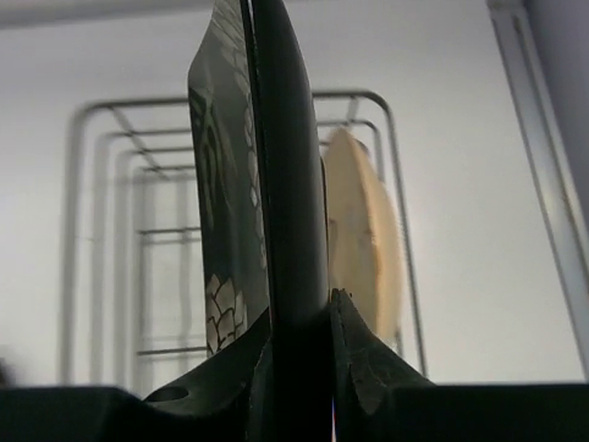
**Check which of the surface at <223, 391> and the surface at <45, 177> is farther from the camera. Answer in a sentence.**
Between the surface at <223, 391> and the surface at <45, 177>, the greater distance from the camera belongs to the surface at <45, 177>.

**As seen in the photo, which lies farther from the camera: the surface at <267, 189> or the surface at <577, 227>? Answer in a sentence.**
Between the surface at <267, 189> and the surface at <577, 227>, the greater distance from the camera belongs to the surface at <577, 227>.

**Calculate the distance from the surface at <577, 227> to the surface at <158, 239>. Answer in a sentence.**
A string stretched from the surface at <577, 227> to the surface at <158, 239> would measure 42.3 centimetres.

**Looking at this photo, what's the depth of the surface at <72, 300>? Answer in a sentence.**
The surface at <72, 300> lies at roughly 44.9 centimetres from the camera.

**Find the distance between the surface at <158, 239> and the camera. Answer in a sentence.**
Along the camera's viewing axis, the surface at <158, 239> is 46.6 centimetres out.

**what's the real distance the surface at <45, 177> to the surface at <267, 189>
Answer in a sentence.**
The real-world distance between the surface at <45, 177> and the surface at <267, 189> is approximately 44.2 centimetres.

